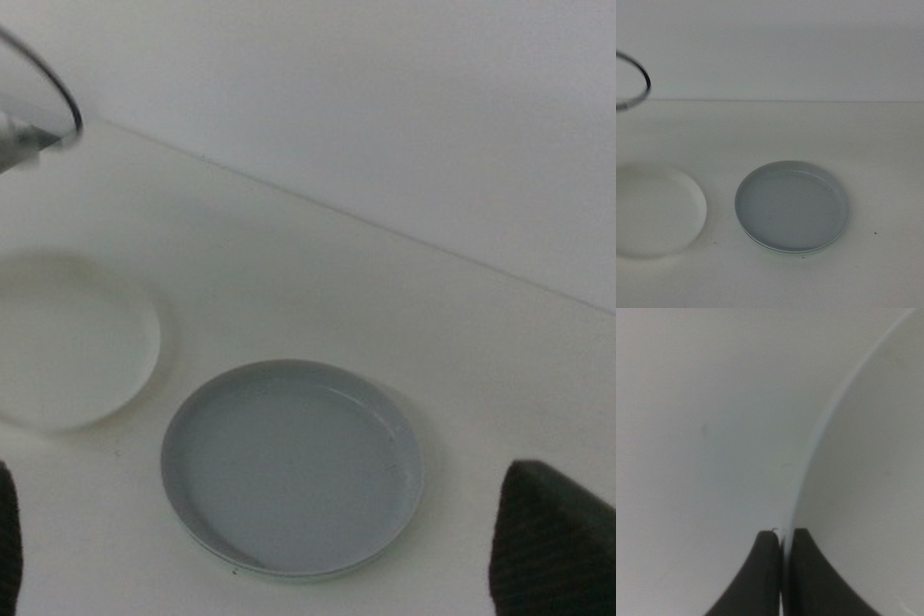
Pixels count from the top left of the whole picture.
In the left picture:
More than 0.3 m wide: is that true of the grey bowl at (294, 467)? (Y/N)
N.

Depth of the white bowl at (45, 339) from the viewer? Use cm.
67.3 cm.

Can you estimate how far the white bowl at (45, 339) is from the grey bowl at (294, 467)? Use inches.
9.7 in.

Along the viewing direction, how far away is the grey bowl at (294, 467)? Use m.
0.563 m.

